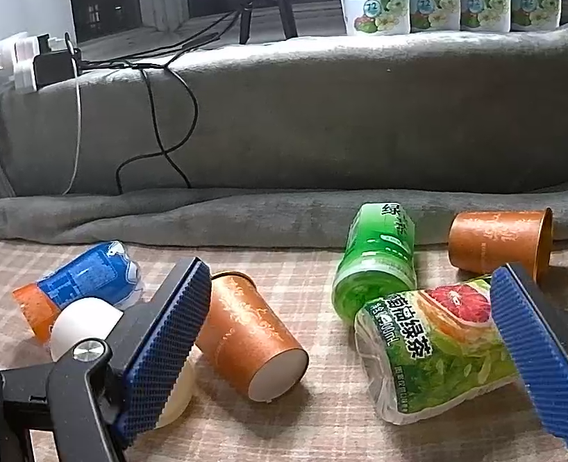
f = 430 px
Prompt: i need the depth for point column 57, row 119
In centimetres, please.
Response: 49.2

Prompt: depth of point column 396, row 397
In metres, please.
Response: 0.219

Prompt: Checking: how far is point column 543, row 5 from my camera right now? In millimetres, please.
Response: 398

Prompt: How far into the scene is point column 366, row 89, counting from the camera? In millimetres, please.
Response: 393

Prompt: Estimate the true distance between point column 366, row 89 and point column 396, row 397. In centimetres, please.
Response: 29.0

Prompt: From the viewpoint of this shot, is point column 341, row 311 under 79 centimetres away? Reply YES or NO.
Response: YES

